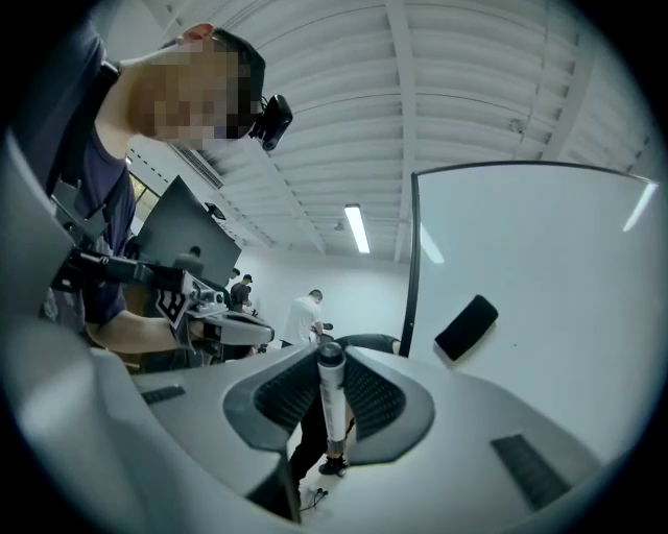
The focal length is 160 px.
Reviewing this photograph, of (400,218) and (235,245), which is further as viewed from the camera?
(400,218)

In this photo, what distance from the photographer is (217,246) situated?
1.287 metres

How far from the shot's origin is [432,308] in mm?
260

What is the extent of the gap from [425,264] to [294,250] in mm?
4244

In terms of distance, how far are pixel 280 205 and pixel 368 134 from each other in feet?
6.875

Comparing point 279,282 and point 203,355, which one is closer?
point 203,355

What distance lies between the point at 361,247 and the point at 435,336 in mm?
2556

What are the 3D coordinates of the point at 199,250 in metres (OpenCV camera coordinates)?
(-1.081, -0.104, 1.052)

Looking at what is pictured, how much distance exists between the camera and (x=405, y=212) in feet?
6.686

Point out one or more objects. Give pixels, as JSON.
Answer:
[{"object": "marker", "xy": [331, 402]}]

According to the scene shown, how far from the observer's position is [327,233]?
3.438m

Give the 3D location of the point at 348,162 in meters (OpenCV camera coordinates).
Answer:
(0.184, -1.238, 1.716)

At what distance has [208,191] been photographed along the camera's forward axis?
222.0cm

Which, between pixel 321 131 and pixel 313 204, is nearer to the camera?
pixel 321 131

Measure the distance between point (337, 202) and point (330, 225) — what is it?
2.390ft

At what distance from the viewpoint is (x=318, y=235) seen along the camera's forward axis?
3583mm

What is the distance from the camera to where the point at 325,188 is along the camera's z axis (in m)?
2.225

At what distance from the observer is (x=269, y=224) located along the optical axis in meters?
3.678
